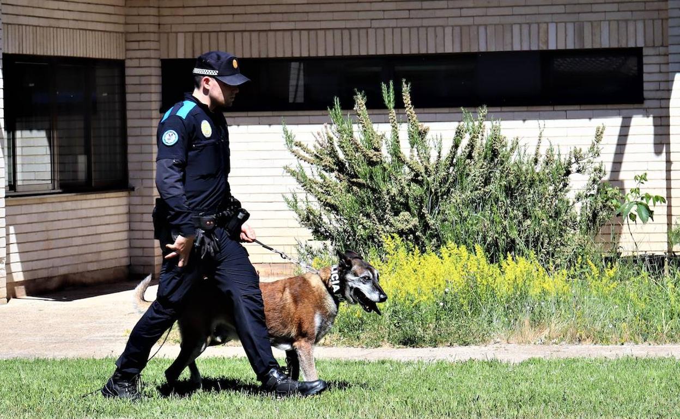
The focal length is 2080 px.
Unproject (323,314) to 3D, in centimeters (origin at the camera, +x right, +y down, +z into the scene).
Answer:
(-11, 67, 1323)

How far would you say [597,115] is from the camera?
2627 cm

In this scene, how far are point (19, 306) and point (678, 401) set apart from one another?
12.1m

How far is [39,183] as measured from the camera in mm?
25500

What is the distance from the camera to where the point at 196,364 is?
15797 mm

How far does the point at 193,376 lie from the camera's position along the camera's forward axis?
13930 mm

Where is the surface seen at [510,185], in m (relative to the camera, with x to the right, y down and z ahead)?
(1.83, -0.25, 22.22)

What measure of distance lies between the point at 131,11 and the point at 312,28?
2.48 metres

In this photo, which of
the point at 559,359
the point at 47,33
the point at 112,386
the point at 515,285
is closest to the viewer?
the point at 112,386

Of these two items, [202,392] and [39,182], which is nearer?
[202,392]

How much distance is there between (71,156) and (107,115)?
4.09ft

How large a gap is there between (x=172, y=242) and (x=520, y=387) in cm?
263

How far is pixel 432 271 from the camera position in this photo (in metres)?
18.9

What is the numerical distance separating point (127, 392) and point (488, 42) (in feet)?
46.5

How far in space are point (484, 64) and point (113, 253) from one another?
18.1 ft

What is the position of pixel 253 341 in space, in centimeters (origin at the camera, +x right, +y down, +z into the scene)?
(-53, 81, 1271)

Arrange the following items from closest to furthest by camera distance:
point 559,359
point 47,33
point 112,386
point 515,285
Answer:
point 112,386 → point 559,359 → point 515,285 → point 47,33

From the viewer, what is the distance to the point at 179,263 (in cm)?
1238

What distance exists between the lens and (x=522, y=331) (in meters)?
17.6

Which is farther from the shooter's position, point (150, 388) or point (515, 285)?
point (515, 285)

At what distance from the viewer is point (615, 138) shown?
26.2 meters

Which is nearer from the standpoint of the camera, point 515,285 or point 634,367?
point 634,367

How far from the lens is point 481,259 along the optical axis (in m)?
19.5
